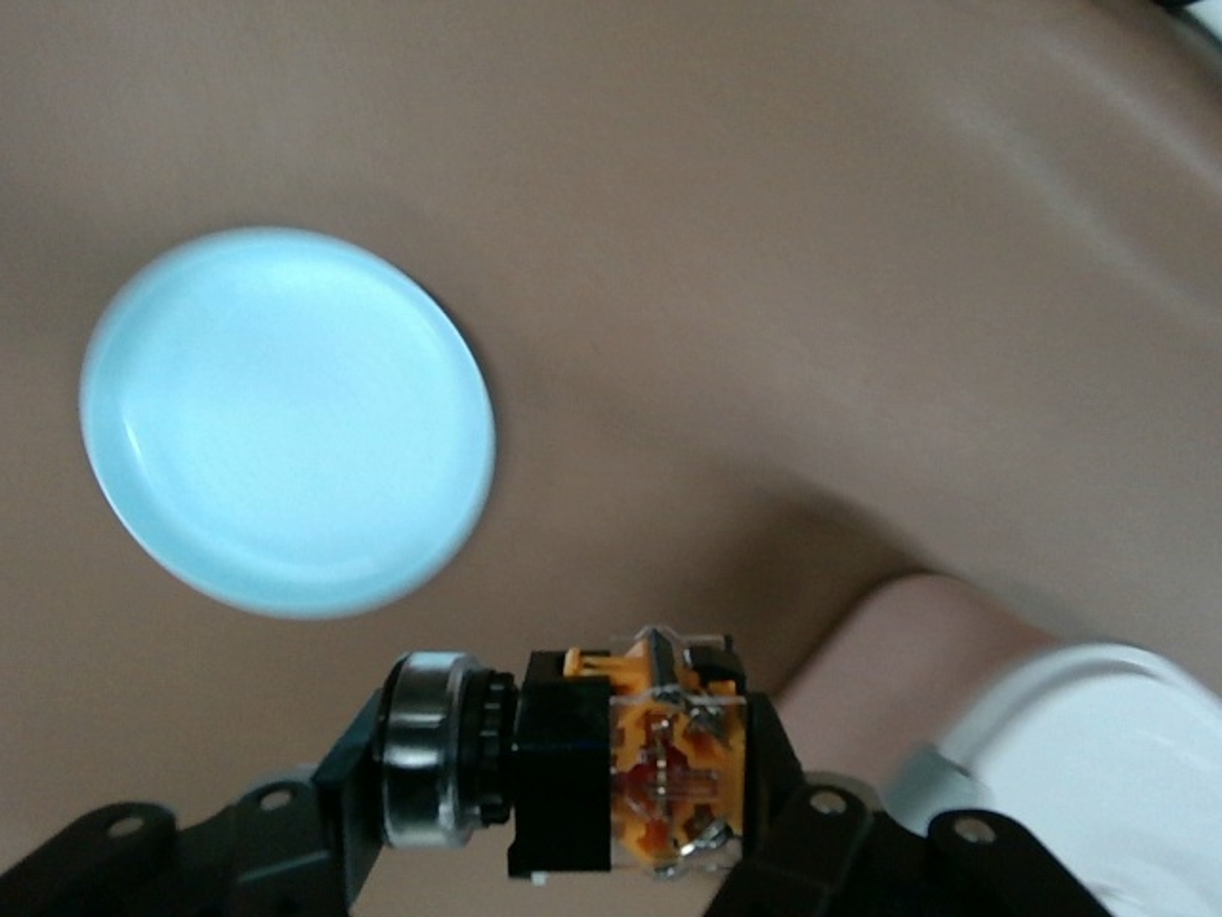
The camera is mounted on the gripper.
In the wrist camera image, does the blue plate near <285, 449> need to be moved right or left to be at the switch? Answer: right
If the gripper fingers can only open to 30 centimeters, is the blue plate near <285, 449> too wide to fit between them? Reply YES or NO. Answer: NO
The blue plate near <285, 449> is staying where it is; to get the switch there, must it go farther from the camera or closer to it? Answer: farther
